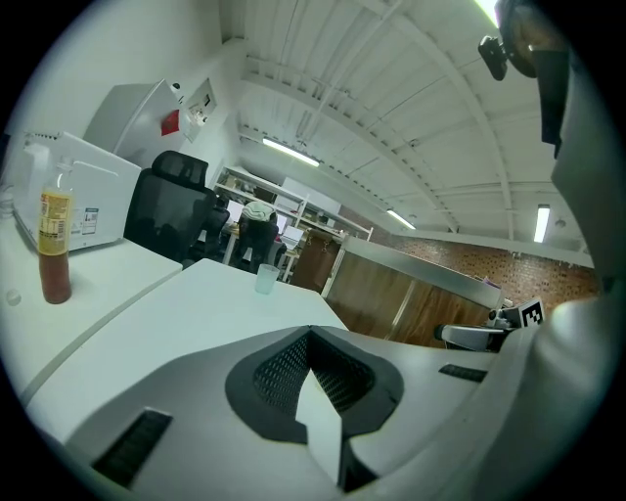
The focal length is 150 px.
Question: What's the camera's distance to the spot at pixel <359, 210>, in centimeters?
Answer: About 427.0 cm from the camera.

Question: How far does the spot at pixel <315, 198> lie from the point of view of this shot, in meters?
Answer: The depth is 4.246 m.

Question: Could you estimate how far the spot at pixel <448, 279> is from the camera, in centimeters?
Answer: Approximately 44.0 cm.

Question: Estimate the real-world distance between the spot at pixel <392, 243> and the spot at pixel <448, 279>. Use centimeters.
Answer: Approximately 501.4 cm.

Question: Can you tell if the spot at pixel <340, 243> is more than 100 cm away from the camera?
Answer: No.

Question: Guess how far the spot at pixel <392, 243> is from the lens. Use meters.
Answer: I'd say 4.862 m.

